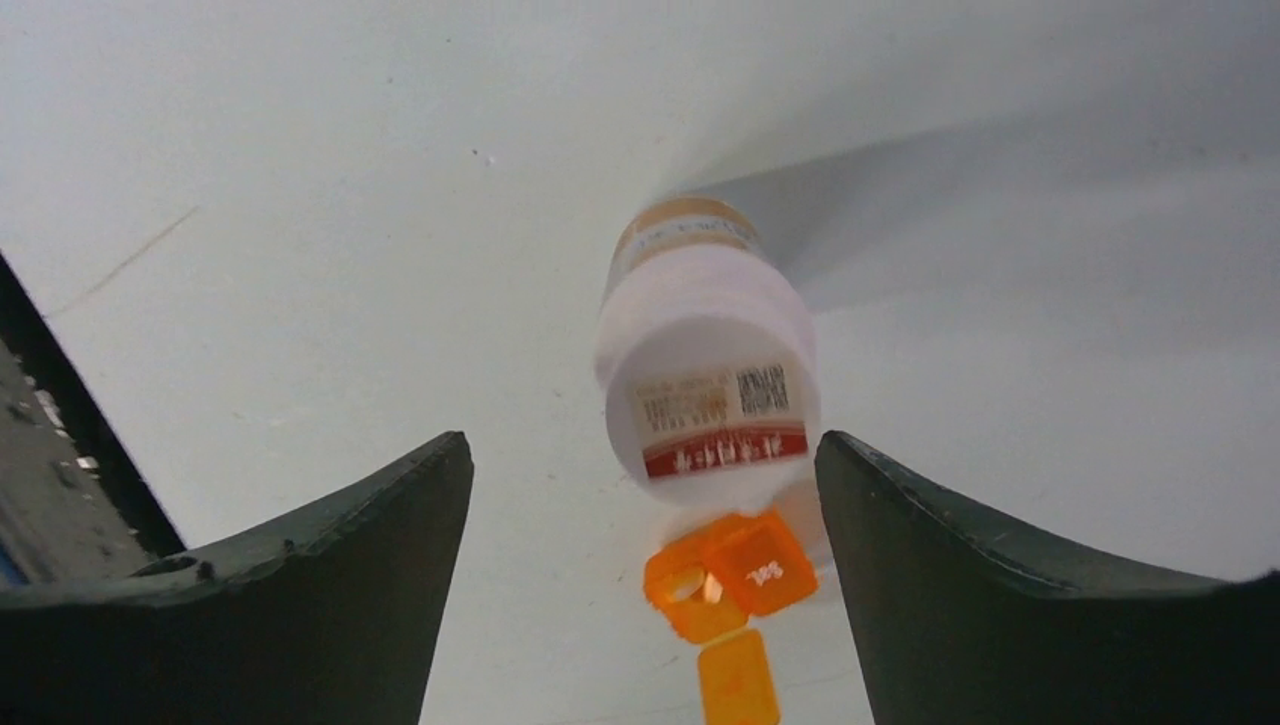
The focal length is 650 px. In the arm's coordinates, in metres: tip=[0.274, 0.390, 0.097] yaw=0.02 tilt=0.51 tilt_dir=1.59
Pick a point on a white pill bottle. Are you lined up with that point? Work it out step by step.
White pill bottle: pixel (704, 339)
Spot straight below the gripper: (643, 439)
Error right in the image ≈ 0.010 m
Error up in the image ≈ 0.034 m
Image right, in the arm's axes = (cos(yaw), sin(yaw)) = (cos(0.02), sin(0.02)) = (1.000, 0.020)
Image up, in the arm's axes = (-sin(yaw), cos(yaw)) = (-0.020, 1.000)
Move = error right × image right + error up × image up = 0.010 × (1.000, 0.020) + 0.034 × (-0.020, 1.000) = (0.009, 0.034) m
Target = tip + move = (0.274, 0.390) + (0.009, 0.034) = (0.283, 0.424) m
Length of the move = √(0.009² + 0.034²) = 0.035 m
Lined up (within 0.02 m)? 0.035 ≥ 0.02, so no
